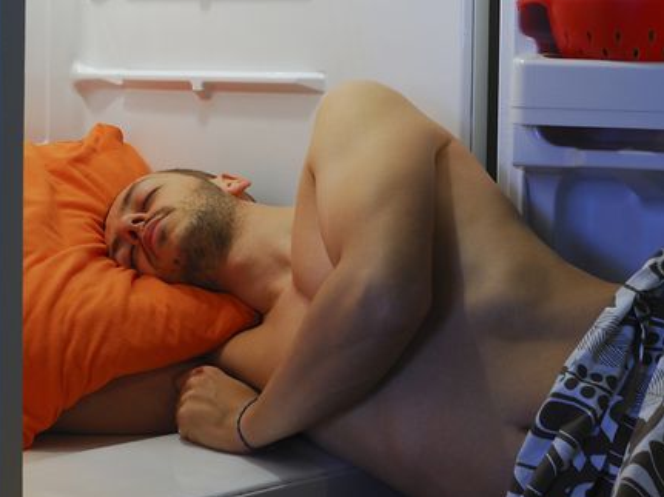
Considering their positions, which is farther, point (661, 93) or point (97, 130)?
point (97, 130)

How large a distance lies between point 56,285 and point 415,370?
0.52m

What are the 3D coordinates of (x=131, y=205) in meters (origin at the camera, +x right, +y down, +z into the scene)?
(-0.30, -0.06, 2.40)

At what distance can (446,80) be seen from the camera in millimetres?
2368

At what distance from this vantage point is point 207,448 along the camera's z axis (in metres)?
2.20

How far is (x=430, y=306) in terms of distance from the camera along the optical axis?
6.91ft

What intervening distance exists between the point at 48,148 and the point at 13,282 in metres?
0.87

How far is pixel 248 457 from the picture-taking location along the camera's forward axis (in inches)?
85.1

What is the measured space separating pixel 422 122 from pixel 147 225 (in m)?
0.44

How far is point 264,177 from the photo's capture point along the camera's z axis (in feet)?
8.55

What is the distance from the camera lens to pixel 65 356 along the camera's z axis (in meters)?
2.19

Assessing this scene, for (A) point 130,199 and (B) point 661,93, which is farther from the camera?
(A) point 130,199

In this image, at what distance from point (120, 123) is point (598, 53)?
0.99 meters

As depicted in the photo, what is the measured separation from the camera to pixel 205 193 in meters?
2.39

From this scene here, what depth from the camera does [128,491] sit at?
1.95m

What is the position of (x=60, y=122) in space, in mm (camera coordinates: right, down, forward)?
(-468, -218, 2802)

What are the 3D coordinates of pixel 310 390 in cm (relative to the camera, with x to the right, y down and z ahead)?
(-3, 18, 209)

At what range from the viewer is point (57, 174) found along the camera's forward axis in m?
2.50

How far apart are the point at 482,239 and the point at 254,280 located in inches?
15.6

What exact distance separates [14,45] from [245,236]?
74 cm
